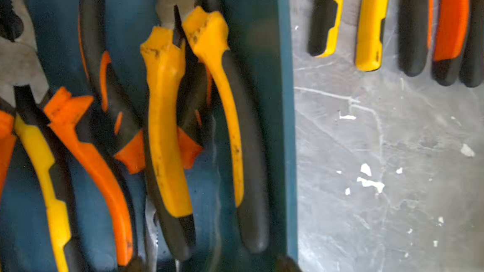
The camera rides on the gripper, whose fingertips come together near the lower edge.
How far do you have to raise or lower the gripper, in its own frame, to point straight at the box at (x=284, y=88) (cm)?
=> A correction of 4.4 cm up.
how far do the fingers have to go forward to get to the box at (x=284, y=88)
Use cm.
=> About 4.6 cm along the axis.
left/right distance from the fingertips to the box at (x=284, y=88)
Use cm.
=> Should be 3.1 cm right.
